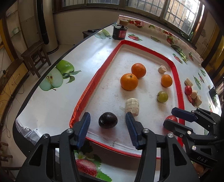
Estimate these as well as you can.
Question: Tell me the distance between the camera and the red tray at pixel (89, 87). Tell me briefly.
Answer: 13.6cm, roughly.

Question: Determine the physical width of the dark plum at pixel (108, 120). Tell me briefly.
Answer: 2.8cm

Question: depth from camera for the dark plum at pixel (108, 120)
Tell me briefly.
Answer: Estimated at 11.6cm.

